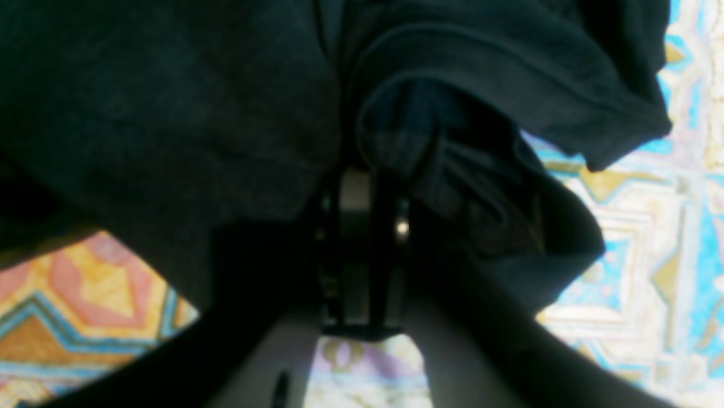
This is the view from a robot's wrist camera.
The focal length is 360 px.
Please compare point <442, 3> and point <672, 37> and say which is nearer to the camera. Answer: point <442, 3>
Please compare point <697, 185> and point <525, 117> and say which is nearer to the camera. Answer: point <525, 117>
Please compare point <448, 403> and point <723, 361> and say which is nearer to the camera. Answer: point <448, 403>
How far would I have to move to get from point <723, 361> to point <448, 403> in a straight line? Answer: 15.1 centimeters
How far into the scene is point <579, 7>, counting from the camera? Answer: 12.1 centimeters
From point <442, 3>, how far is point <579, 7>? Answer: 4.8 centimeters
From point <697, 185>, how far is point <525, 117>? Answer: 9.1 centimeters
